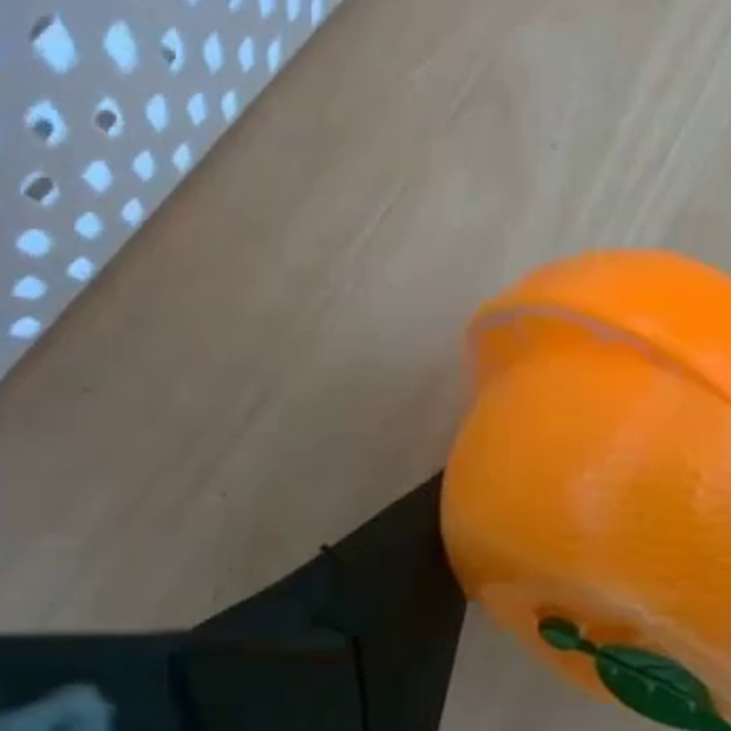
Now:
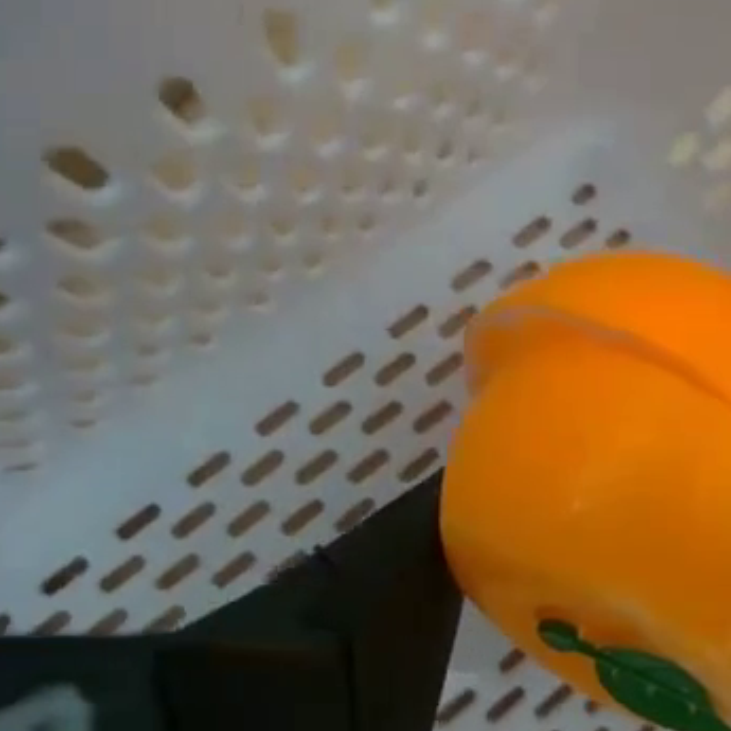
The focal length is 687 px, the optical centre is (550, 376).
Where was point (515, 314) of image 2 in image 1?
moved
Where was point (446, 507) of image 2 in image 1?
on the gripper
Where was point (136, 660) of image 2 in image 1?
on the gripper
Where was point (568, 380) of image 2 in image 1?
moved
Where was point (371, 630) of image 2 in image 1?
on the gripper
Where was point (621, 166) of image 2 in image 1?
out of view
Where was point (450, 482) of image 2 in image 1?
on the gripper
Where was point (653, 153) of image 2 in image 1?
out of view
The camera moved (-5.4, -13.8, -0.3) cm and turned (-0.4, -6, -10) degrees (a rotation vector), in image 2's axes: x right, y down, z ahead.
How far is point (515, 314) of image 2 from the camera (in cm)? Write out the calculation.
Match in image 1: it moved, so can't triangulate
Depth by eye ≈ 7.9 cm
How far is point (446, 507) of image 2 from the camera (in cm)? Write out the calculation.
Match in image 1: it moves with the camera, so can't triangulate
Depth by eye ≈ 7.5 cm
